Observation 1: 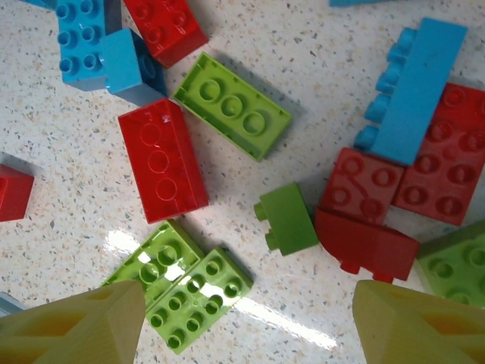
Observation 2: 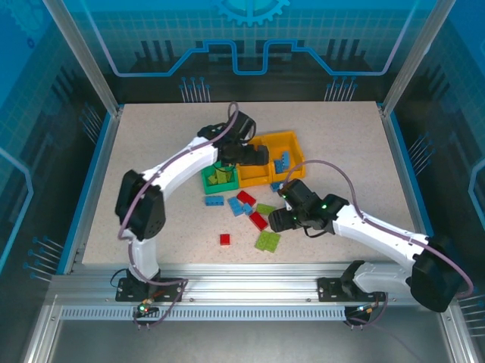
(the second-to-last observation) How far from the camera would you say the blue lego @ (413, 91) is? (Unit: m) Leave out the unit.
0.131
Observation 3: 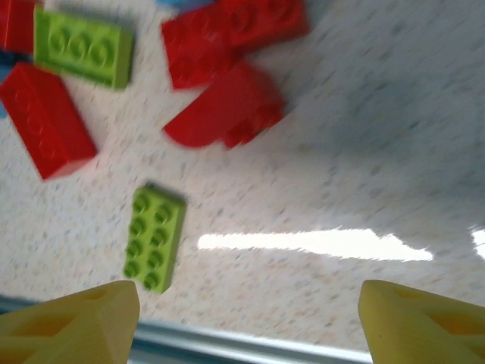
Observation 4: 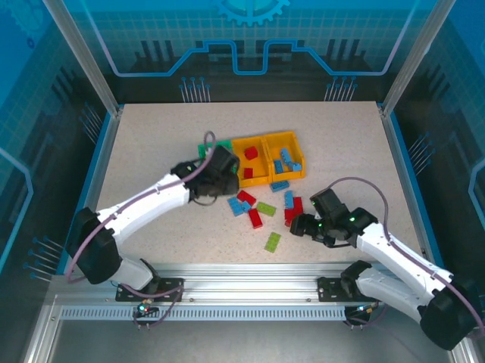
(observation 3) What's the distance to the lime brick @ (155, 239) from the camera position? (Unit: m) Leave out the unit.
0.177
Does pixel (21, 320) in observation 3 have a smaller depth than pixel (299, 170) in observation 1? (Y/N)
Y
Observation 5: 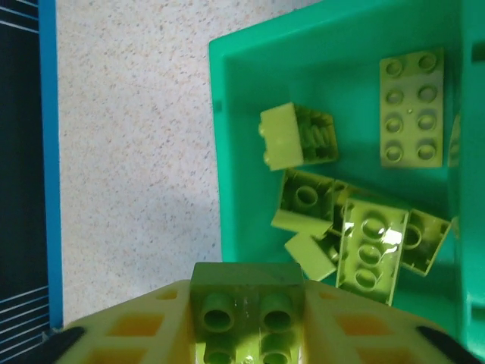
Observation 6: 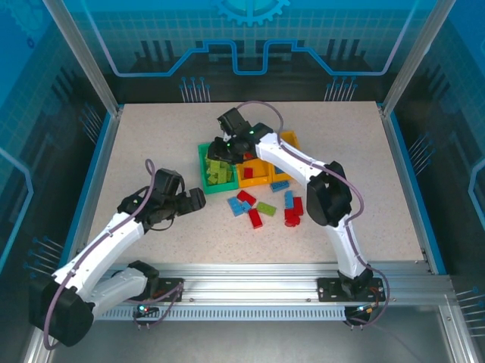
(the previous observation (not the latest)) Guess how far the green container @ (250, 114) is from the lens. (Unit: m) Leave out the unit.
0.173
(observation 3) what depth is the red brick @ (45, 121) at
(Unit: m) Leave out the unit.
0.176
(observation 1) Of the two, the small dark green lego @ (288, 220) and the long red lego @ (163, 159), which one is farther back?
long red lego
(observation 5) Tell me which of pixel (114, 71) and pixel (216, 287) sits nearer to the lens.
pixel (216, 287)
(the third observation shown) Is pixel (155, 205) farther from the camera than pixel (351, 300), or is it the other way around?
pixel (155, 205)
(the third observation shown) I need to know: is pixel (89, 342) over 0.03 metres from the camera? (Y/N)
Y
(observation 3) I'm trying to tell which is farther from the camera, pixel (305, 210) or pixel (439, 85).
pixel (305, 210)
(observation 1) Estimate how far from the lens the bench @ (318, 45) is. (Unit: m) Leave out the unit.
0.169
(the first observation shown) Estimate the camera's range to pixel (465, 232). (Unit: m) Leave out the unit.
0.149
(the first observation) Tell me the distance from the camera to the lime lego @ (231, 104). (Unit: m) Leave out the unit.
0.170
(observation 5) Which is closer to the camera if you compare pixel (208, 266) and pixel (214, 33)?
pixel (208, 266)
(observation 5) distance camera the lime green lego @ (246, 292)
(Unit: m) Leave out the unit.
0.083
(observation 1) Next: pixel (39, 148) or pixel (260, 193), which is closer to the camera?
pixel (260, 193)
